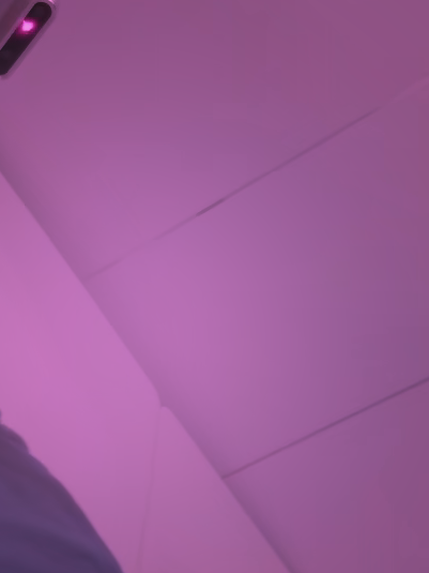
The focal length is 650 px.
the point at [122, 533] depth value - 0.67m
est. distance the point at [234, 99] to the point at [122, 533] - 0.58m
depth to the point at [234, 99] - 0.91m
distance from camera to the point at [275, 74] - 0.90m
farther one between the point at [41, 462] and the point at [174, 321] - the point at [174, 321]
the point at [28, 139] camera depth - 0.95m
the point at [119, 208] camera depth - 0.98m
